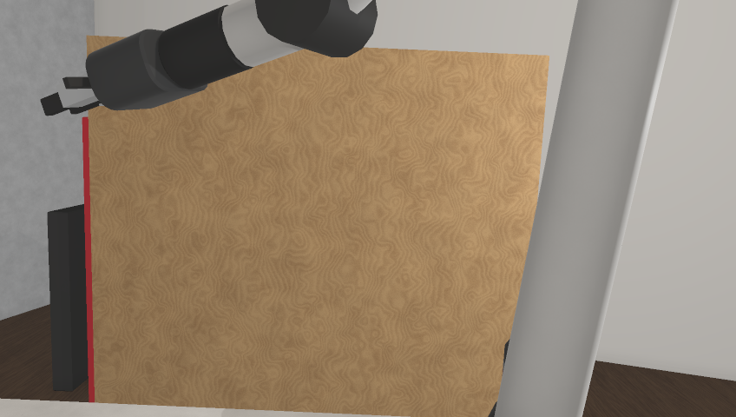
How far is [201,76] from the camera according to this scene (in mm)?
426

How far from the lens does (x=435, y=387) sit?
98.2 centimetres

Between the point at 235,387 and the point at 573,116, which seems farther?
the point at 235,387

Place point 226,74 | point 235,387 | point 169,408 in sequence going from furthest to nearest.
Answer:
point 235,387 → point 169,408 → point 226,74

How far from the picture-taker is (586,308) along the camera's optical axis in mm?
291

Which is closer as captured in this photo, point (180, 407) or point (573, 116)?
point (573, 116)

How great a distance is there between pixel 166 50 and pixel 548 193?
0.31 metres

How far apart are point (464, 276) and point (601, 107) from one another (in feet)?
2.31

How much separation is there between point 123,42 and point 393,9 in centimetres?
246.7

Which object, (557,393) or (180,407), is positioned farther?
(180,407)

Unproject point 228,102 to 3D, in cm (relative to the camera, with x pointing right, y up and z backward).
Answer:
(-24.1, 18.3, -91.9)

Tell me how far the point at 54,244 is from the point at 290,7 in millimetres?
1997

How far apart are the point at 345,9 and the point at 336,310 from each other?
67.8cm

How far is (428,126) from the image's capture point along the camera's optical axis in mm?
922

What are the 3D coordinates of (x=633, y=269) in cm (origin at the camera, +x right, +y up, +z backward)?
(125.4, -28.9, -251.0)

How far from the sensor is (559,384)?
0.30m

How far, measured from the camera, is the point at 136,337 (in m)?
0.97

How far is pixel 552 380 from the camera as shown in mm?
299

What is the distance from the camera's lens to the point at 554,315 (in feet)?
0.97

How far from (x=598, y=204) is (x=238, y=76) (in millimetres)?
754

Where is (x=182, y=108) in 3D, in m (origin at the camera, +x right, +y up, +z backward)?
(-0.321, 0.174, -0.921)

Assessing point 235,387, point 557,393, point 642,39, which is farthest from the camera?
point 235,387

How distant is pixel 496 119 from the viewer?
36.20 inches
